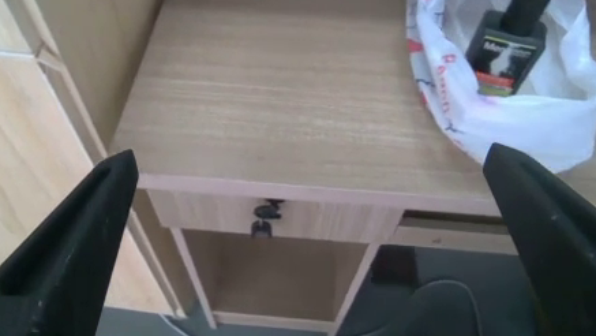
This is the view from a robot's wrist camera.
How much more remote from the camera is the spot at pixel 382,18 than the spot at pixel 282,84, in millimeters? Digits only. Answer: 83
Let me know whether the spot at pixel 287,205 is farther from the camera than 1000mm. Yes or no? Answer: No
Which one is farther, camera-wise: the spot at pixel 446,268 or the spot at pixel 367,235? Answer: spot at pixel 446,268
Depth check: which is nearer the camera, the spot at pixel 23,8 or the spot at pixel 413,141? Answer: spot at pixel 23,8
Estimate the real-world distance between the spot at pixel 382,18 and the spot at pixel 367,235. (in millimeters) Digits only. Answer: 284
